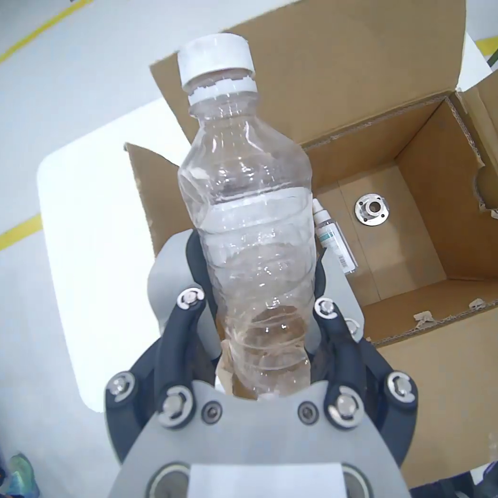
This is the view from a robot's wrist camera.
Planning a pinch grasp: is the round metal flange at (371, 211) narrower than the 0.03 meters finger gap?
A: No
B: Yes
A
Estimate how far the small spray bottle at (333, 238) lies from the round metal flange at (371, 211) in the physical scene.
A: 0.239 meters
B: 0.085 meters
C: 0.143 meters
B
